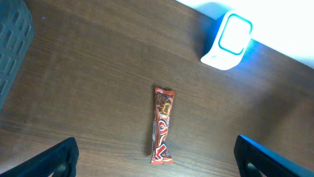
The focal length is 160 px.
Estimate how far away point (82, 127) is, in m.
0.34
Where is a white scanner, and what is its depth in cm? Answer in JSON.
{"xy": [228, 41], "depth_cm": 38.8}
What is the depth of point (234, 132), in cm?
45.4
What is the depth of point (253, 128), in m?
0.47
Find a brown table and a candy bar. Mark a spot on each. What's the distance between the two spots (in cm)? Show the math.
Brown table: at (88, 88), depth ≈ 35.2 cm
Candy bar: at (162, 125), depth ≈ 36.3 cm
Gap across the image ≈ 18.2 cm
Depth gap = 36.3 − 35.2 = 1.1 cm
Straight-line distance = √(gap across the image² + depth gap²) = √(18.2² + 1.1²) = 18.2 cm
